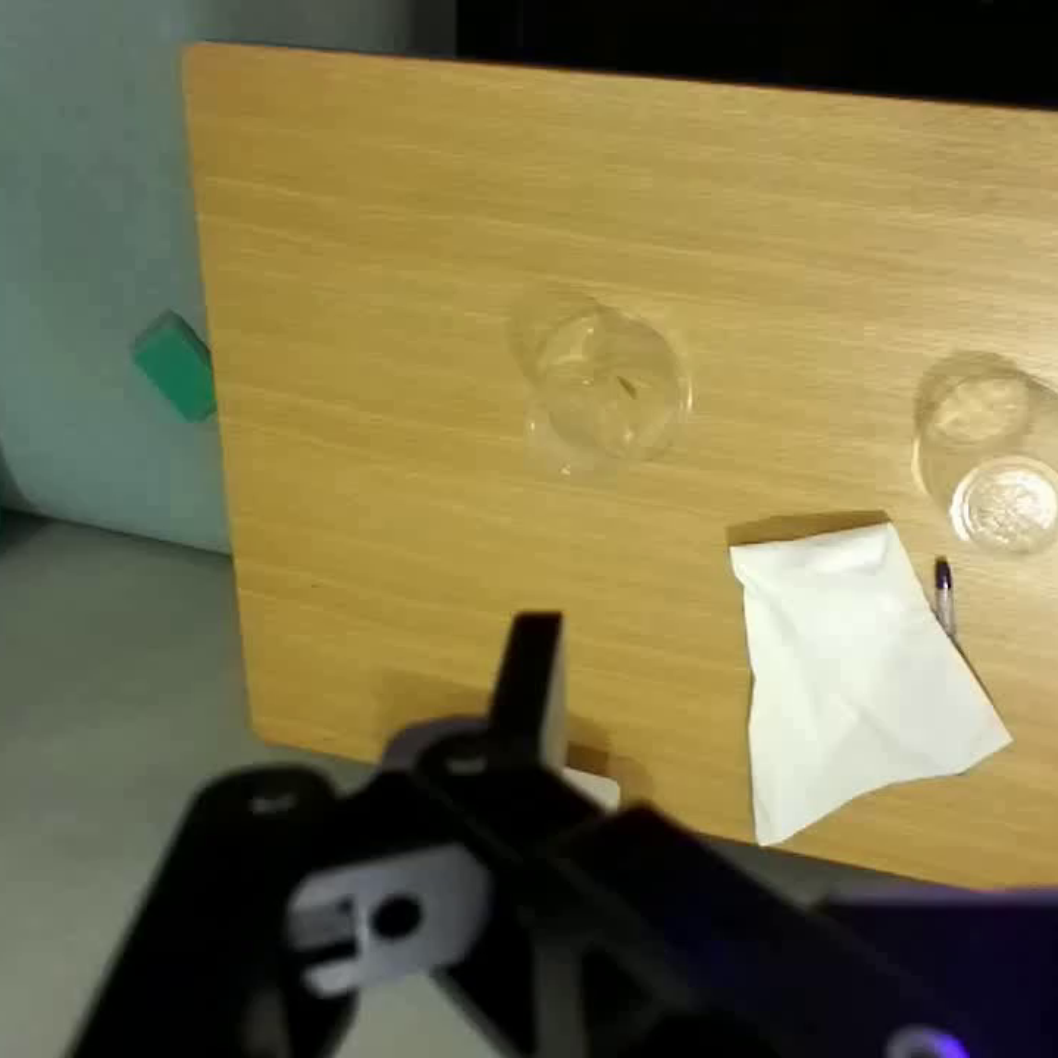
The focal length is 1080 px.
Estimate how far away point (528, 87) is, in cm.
56.8
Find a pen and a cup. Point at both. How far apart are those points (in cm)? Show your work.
Pen: at (944, 575), depth ≈ 62.2 cm
Cup: at (1002, 445), depth ≈ 58.2 cm
Difference across the image ≈ 7.4 cm
Depth difference = 62.2 - 58.2 = 4.0 cm
Distance = sqrt(difference across the image^2 + depth difference^2) = sqrt(7.4^2 + 4.0^2) = 8.4 cm
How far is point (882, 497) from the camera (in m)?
0.616
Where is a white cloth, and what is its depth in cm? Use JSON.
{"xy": [872, 710], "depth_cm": 66.7}
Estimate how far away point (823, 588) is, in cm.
63.6
